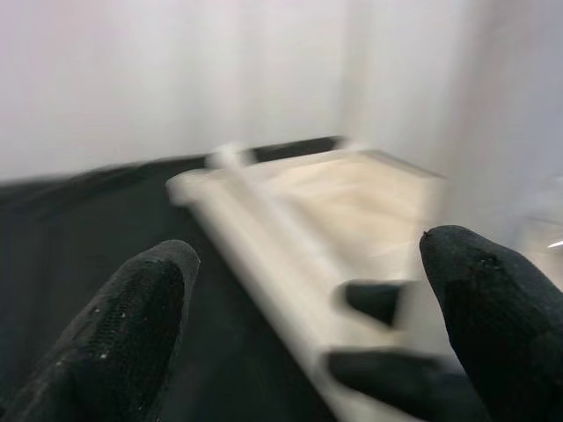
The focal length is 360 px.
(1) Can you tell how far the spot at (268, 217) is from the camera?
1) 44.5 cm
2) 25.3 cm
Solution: 1) 44.5 cm
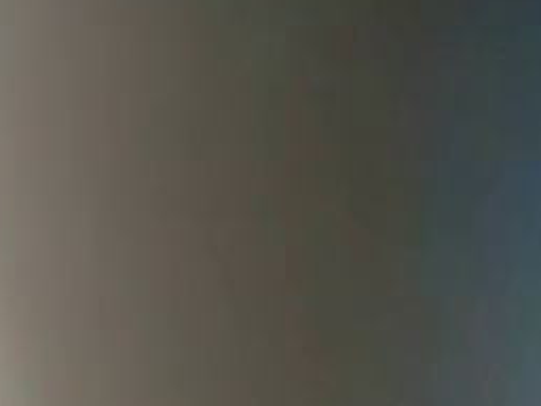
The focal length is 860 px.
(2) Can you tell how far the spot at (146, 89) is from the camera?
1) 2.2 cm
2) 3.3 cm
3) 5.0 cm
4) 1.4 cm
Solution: 3) 5.0 cm
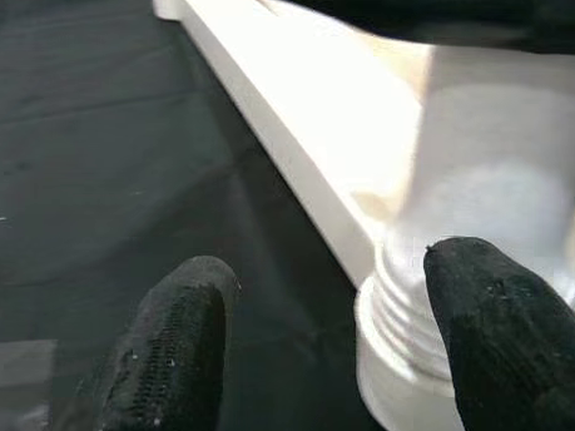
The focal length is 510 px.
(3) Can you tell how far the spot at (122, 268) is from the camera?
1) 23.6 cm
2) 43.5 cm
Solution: 1) 23.6 cm
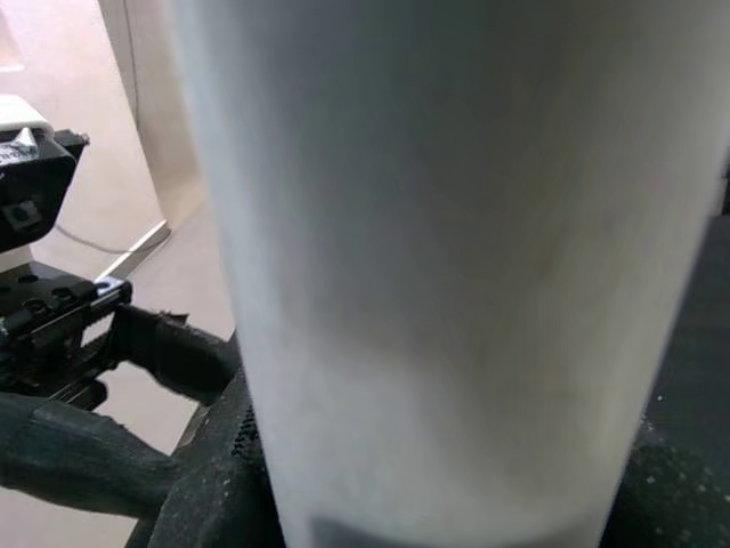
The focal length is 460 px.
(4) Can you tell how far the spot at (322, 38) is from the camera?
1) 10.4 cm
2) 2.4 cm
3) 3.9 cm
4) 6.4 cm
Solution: 3) 3.9 cm
